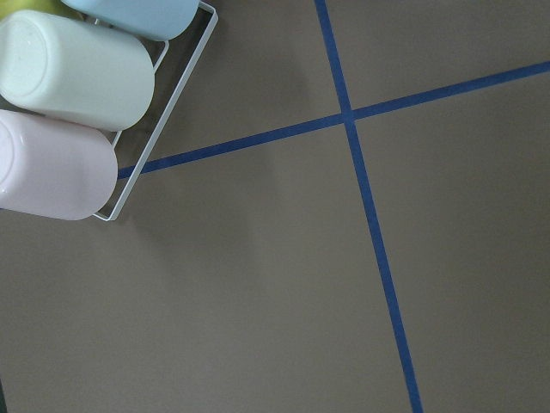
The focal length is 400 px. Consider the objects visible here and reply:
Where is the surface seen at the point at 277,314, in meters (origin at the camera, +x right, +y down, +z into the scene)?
(0.002, 0.103, 0.391)

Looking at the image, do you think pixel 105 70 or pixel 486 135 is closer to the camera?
pixel 105 70

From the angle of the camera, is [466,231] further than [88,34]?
Yes

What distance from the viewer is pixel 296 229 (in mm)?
390

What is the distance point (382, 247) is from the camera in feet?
1.267

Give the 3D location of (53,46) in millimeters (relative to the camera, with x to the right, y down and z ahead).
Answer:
(-135, -99, 242)

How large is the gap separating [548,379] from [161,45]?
19.46 inches

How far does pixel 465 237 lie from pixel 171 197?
288 mm

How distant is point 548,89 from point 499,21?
0.080 metres

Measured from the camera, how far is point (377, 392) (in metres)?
0.386

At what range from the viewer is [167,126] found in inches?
15.61

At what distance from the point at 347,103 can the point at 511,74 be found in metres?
0.158

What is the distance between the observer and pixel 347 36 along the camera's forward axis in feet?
1.271

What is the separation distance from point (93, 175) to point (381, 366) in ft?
1.016

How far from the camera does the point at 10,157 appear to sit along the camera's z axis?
0.802 ft

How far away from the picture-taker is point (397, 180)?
385 mm

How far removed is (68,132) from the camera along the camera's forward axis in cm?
27.6

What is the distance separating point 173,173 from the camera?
15.59 inches

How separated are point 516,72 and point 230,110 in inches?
10.85

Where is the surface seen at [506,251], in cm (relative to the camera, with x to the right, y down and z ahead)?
(22.0, 4.1, 38.0)

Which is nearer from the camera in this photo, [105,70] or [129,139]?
[105,70]
